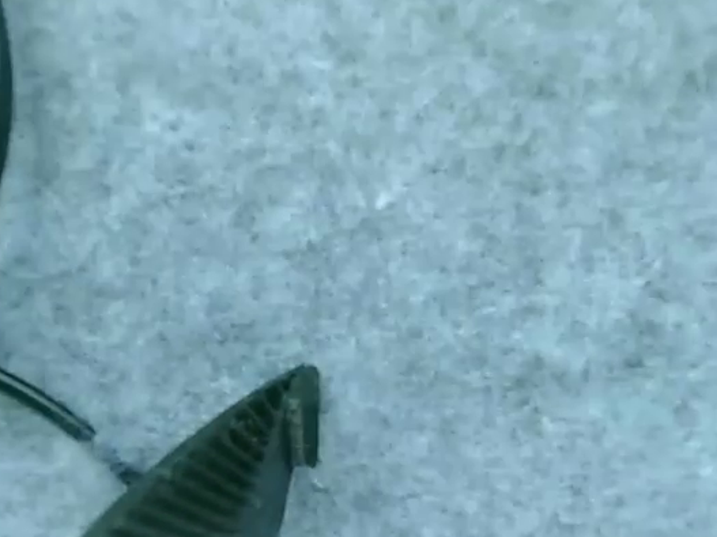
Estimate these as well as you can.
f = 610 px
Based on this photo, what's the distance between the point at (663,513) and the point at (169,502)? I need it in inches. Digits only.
3.8
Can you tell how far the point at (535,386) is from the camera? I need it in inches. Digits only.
4.7
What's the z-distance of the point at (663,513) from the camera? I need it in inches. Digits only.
4.9
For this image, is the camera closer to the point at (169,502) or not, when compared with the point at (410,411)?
yes
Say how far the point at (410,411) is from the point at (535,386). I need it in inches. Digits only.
1.0
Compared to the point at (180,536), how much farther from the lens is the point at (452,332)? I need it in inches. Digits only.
1.4
